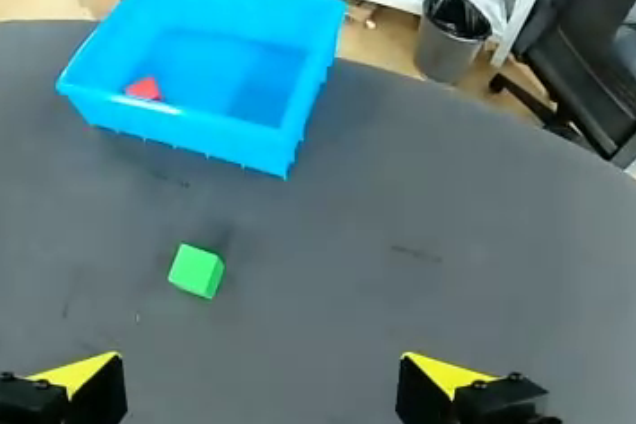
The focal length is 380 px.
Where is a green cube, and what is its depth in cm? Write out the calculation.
Location: (196, 270)
Opposite edges: (172, 263), (220, 279)
Apparent size = √((220 - 172)² + (279 - 263)²) = 51 px
True size ≈ 3.7 cm
Depth = focal length × true size / apparent size = 380 × 3.7 / 51 = 27.6 cm
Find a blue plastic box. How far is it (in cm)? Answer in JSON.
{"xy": [236, 54], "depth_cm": 36.7}
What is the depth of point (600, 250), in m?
0.28
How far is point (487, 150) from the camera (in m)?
0.32
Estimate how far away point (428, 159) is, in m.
0.32
